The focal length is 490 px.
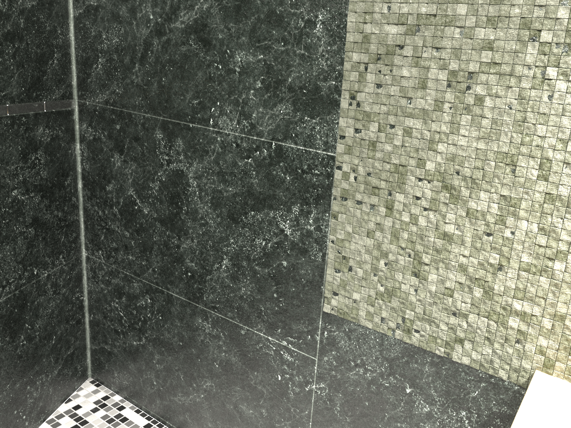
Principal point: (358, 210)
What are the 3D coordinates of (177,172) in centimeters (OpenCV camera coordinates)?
(-53, -11, 144)

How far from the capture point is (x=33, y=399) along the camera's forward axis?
1601 mm

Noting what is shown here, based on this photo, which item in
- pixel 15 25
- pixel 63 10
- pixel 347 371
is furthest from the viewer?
pixel 63 10

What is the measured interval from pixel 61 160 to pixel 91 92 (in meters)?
0.24

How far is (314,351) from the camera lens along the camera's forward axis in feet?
4.23

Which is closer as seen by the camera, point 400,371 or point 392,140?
point 392,140

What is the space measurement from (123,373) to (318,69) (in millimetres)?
1377

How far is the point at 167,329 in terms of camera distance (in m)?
1.60

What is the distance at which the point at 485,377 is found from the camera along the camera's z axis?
1052 mm

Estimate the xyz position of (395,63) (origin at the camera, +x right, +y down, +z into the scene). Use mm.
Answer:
(78, -307, 1018)

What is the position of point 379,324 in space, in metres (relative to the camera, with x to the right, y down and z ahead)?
(0.05, 0.27, 1.16)

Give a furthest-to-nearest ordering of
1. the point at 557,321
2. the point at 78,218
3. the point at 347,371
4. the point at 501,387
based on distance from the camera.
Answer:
the point at 78,218 → the point at 347,371 → the point at 501,387 → the point at 557,321

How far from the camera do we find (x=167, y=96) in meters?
1.40

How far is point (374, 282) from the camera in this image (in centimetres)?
115

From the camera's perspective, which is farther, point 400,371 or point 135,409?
point 135,409

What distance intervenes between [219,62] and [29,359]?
114cm

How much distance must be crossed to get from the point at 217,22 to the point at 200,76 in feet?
0.50

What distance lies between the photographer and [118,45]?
146 centimetres

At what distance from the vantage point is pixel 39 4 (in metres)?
1.41

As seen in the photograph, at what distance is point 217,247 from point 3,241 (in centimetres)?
60

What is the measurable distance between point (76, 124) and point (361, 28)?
1.14 meters

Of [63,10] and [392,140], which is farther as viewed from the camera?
[63,10]

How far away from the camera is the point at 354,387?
124 centimetres
